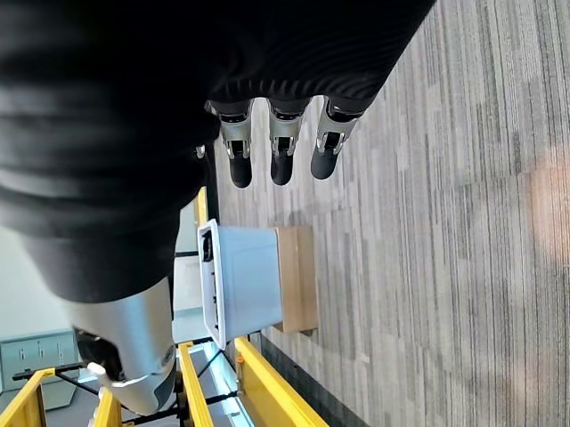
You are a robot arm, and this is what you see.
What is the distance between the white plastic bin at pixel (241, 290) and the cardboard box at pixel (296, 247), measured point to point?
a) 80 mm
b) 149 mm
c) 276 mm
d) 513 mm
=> c
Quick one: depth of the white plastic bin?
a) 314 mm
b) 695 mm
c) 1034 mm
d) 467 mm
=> c
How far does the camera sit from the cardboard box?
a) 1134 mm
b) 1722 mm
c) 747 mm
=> a
